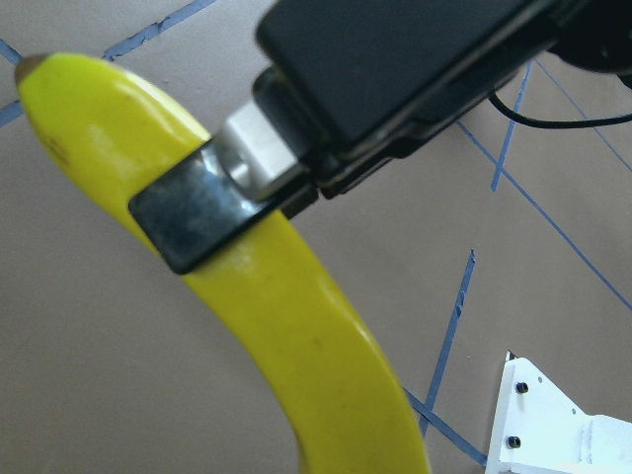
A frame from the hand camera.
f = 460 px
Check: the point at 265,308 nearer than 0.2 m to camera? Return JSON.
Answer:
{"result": true}
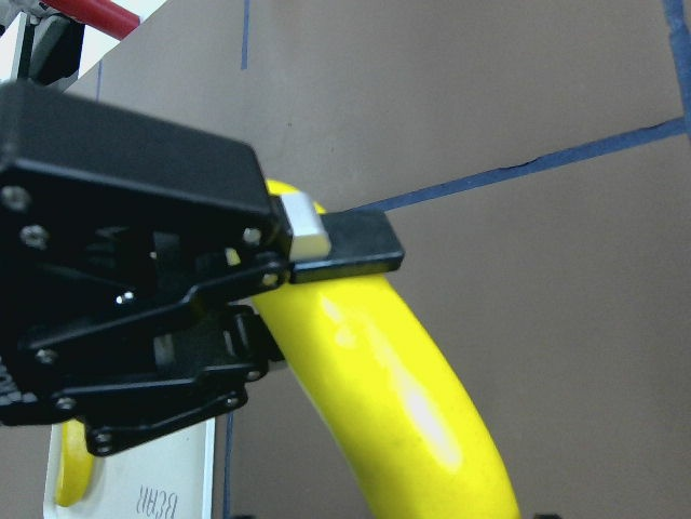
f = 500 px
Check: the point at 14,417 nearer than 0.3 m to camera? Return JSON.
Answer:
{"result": true}
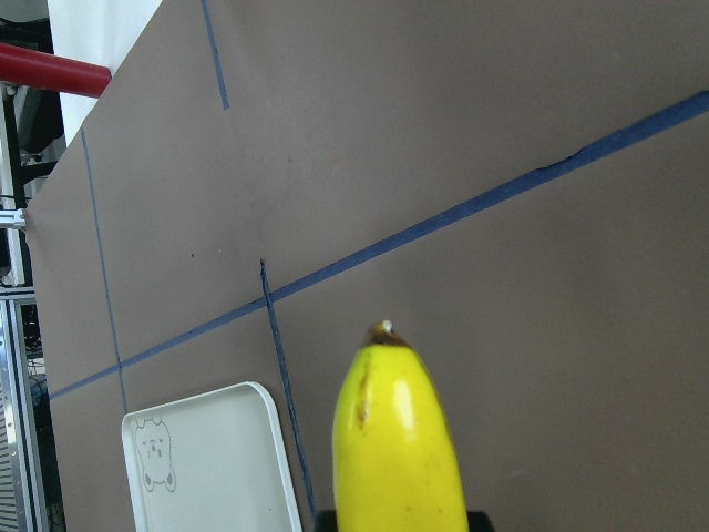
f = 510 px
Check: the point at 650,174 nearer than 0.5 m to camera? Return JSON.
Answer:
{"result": true}
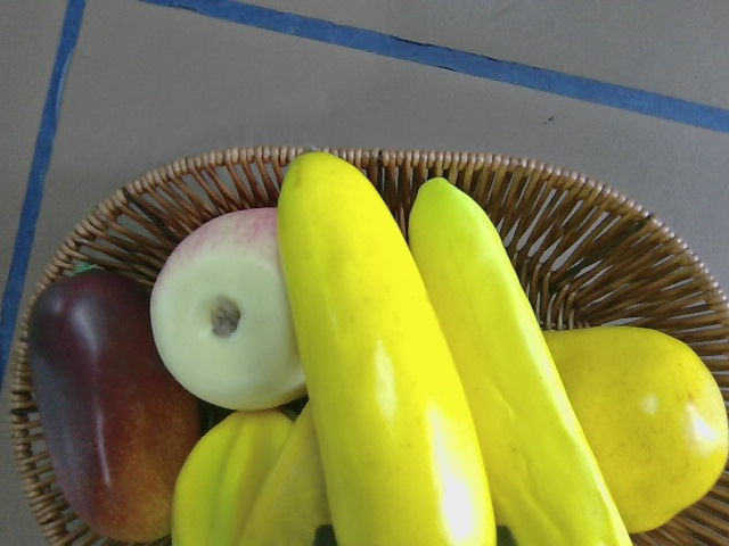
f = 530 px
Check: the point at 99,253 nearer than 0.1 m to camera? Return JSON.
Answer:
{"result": false}
